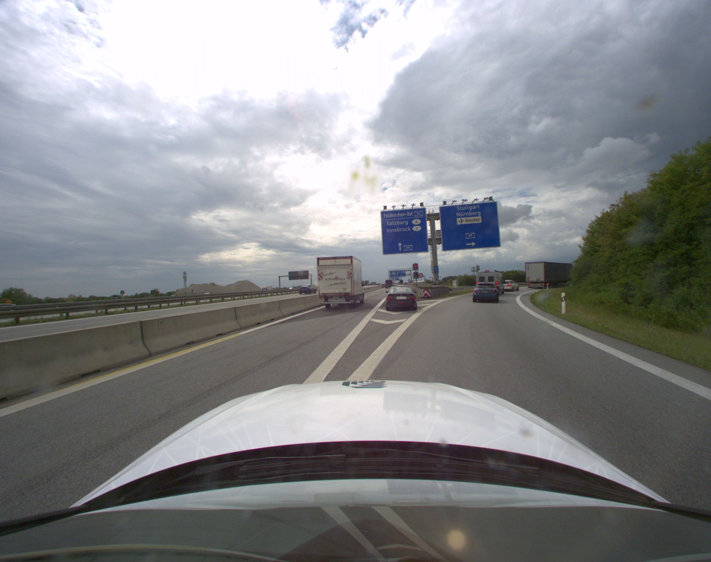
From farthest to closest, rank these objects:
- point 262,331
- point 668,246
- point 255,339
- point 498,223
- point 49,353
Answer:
point 498,223 → point 668,246 → point 262,331 → point 255,339 → point 49,353

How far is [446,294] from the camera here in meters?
27.3

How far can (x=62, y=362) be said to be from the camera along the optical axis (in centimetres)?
458

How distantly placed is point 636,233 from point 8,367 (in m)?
21.9

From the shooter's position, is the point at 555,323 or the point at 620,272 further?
the point at 620,272

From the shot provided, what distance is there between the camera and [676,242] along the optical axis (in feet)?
34.4

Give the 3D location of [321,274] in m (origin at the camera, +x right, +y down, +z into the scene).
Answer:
(-2.26, -0.26, 15.38)

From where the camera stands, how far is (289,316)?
12.8 m

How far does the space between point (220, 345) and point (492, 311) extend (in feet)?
38.9

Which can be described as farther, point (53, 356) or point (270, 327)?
point (270, 327)

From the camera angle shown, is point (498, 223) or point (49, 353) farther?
point (498, 223)

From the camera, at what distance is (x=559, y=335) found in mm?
7280

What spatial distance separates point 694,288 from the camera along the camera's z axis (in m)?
9.28

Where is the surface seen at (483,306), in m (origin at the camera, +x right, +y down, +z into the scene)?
(7.40, 1.60, 16.05)

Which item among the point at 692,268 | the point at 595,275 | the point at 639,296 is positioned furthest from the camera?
the point at 595,275

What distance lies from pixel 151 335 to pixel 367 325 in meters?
6.11

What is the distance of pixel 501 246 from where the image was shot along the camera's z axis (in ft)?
106

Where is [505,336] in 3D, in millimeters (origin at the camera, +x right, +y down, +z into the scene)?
(3968, 1526, 7279)

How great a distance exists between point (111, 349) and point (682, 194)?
63.4 ft

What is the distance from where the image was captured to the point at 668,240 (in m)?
11.7

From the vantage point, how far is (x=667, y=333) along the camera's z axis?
23.5 feet

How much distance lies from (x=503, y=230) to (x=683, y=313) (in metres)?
25.0

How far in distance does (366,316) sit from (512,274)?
5915 cm
